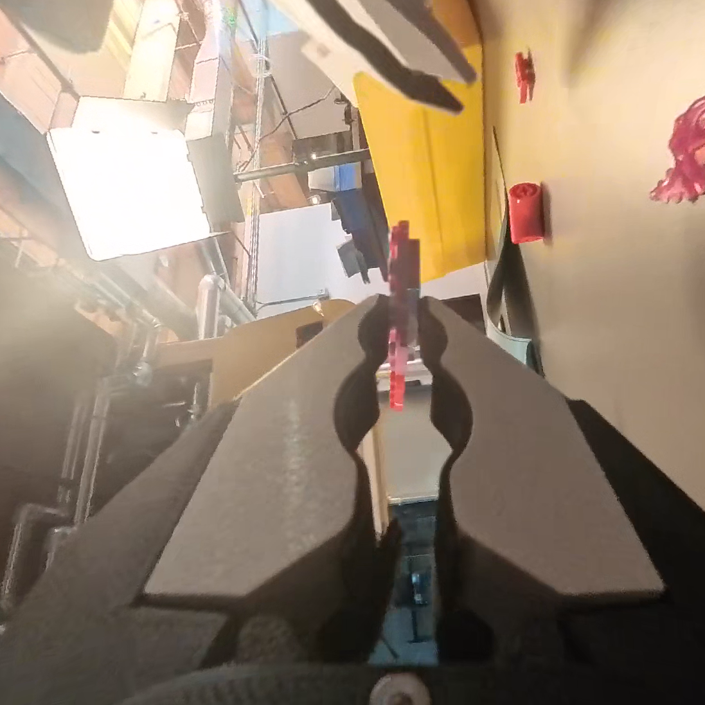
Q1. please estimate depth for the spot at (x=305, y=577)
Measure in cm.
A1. Maybe 6.8 centimetres.

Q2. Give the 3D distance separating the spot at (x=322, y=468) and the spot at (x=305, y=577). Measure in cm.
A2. approx 1.8 centimetres

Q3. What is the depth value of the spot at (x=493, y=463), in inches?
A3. 3.2 inches, roughly.

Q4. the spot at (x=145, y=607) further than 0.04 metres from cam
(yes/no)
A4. Yes

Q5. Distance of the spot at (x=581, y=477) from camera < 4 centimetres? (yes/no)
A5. No

